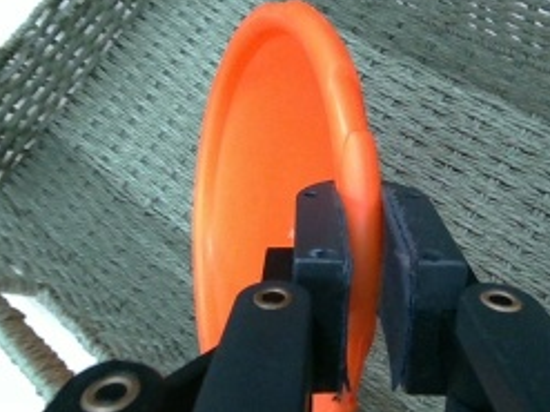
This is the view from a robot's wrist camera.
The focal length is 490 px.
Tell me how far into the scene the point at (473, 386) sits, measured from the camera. around 6.6 cm
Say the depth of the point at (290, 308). around 6.9 cm
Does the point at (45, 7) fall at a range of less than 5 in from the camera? no
